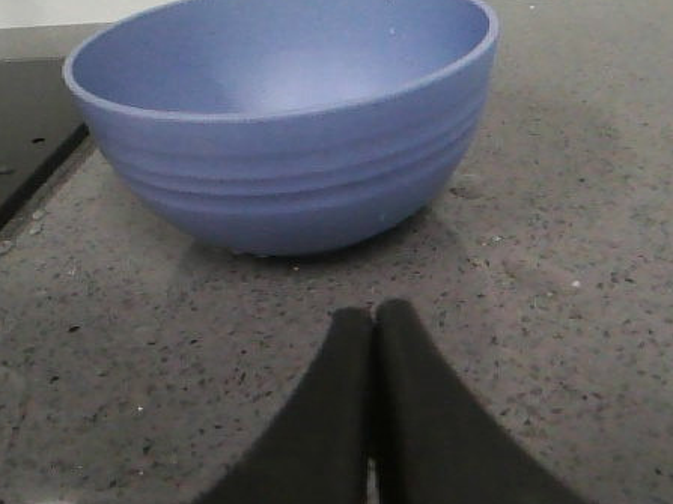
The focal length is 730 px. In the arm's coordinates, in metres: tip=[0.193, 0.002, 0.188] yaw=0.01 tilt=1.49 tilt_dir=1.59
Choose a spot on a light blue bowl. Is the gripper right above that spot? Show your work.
Light blue bowl: at (286, 118)
Spot straight below the gripper: below the picture
Gap right in the picture ≈ -0.022 m
Gap up in the picture ≈ 0.090 m
Picture right, in the arm's axes = (cos(yaw), sin(yaw)) = (cos(0.01), sin(0.01)) = (1.000, 0.010)
Picture up, in the arm's axes = (-sin(yaw), cos(yaw)) = (-0.010, 1.000)
Move = gap right · picture right + gap up · picture up = -0.022 · (1.000, 0.010) + 0.090 · (-0.010, 1.000) = (-0.023, 0.090) m
Target = tip + move = (0.193, 0.002) + (-0.023, 0.090) = (0.170, 0.092) m
Distance to move = √((-0.023)² + 0.090²) = 0.093 m
Lined up (within 0.02 m)? 0.093 ≥ 0.02, so no
